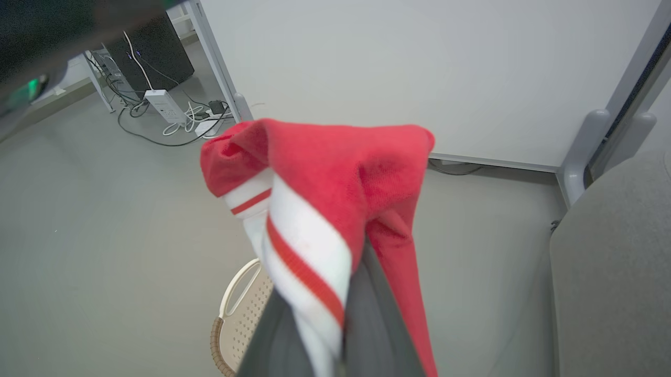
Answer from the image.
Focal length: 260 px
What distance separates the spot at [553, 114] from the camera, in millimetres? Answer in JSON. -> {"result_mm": 537}
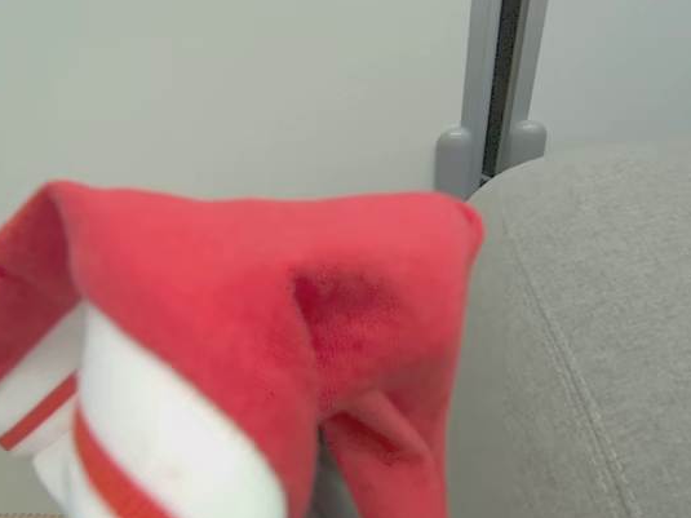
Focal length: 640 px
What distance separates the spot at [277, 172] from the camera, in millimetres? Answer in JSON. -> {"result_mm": 756}
